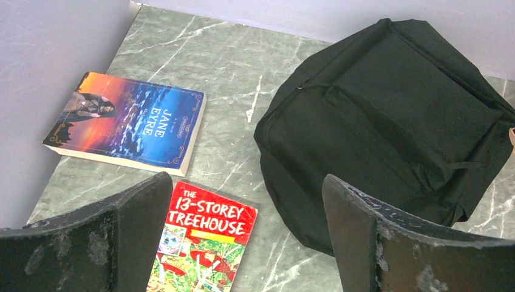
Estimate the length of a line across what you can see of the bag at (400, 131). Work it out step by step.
Real size ≈ 39.3 cm
Endpoints: (271, 197), (490, 86)
Apparent size = √((490 - 271)² + (197 - 86)²) = 246 px
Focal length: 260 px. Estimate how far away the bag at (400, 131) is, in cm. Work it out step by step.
Distance from the camera = focal length × real size / apparent size = 260 × 39.3 / 246 = 41.5 cm
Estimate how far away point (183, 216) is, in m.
0.375
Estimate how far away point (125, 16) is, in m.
0.538
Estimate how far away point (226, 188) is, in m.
0.412
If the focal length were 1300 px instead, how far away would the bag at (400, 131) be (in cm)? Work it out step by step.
Distance from the camera = focal length × real size / apparent size = 1300 × 39.3 / 246 = 207.7 cm
